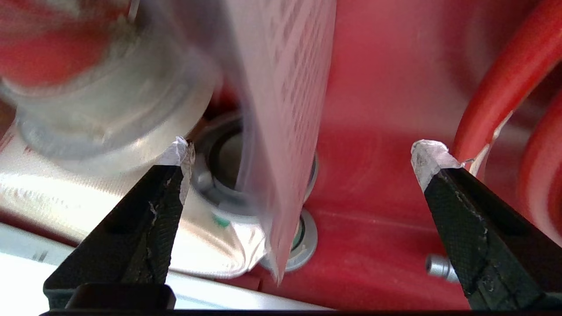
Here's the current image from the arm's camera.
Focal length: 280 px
Operator: Is the point at x=331, y=240 set back farther from the camera than the point at x=509, y=284? Answer in JSON.
Robot: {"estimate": true}
Operator: Is the point at x=202, y=223 located more distant from the camera compared to the point at x=196, y=292? Answer in JSON.
Robot: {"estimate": false}
Operator: For the log: distance between the point at x=520, y=55 and the point at x=202, y=223 in meters? Answer in JSON.
Robot: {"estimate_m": 0.225}
Operator: distance camera the point at x=202, y=95
I need it in meters. Answer in JSON.
Robot: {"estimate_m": 0.149}
Operator: Depth to the point at x=516, y=19, please. I need it in meters. Answer in JSON.
Robot: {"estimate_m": 0.148}
Operator: The point at x=520, y=55 — depth in meters? Answer in JSON.
Robot: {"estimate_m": 0.113}
